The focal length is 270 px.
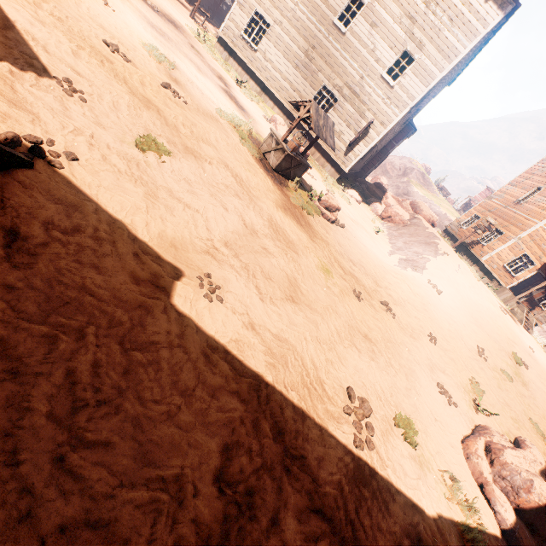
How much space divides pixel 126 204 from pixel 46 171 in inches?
32.2

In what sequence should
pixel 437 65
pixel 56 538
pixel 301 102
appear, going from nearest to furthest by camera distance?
pixel 56 538 < pixel 301 102 < pixel 437 65

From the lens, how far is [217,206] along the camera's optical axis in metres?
5.08

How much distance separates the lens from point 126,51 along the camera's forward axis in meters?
6.78

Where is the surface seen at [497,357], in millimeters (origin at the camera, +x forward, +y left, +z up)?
(11500, -9470, -3576)

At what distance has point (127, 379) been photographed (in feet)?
7.39

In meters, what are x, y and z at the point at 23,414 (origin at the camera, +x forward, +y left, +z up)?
(1.72, 1.58, -0.89)

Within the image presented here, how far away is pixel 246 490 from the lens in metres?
2.34

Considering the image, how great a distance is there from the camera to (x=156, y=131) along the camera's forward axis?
525 cm

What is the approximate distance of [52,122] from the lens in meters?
3.50

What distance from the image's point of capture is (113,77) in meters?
5.42

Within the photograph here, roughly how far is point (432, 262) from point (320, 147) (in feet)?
32.6

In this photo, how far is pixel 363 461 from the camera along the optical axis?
3.57 metres

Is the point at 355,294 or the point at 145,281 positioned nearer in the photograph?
the point at 145,281

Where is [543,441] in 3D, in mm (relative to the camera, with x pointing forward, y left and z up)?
(9117, -9017, -5627)

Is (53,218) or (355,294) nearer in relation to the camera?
(53,218)

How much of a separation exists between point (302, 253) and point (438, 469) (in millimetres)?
4824

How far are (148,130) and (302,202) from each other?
539cm

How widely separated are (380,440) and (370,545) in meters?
1.45

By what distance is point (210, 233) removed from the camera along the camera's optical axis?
442 cm

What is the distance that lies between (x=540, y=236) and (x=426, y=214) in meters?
7.61

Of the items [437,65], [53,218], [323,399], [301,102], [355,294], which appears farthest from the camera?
[437,65]

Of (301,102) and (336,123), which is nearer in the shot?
(301,102)
